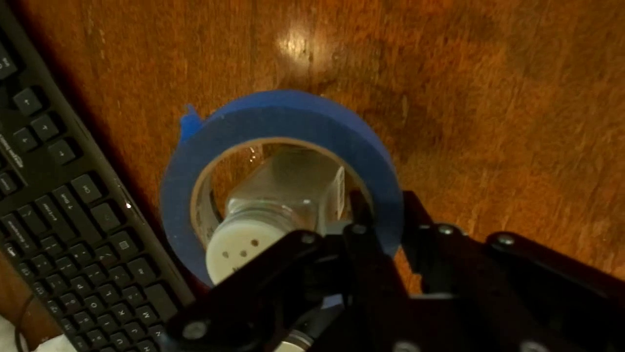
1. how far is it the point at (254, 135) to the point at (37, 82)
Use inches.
Roughly 7.9 inches
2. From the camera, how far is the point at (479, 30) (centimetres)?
Roughly 18.6 centimetres
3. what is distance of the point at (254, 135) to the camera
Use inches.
Roughly 5.3 inches
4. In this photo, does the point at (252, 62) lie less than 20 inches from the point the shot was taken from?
Yes
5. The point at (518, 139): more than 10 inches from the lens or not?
No
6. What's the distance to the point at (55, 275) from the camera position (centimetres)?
Roughly 28.9 centimetres
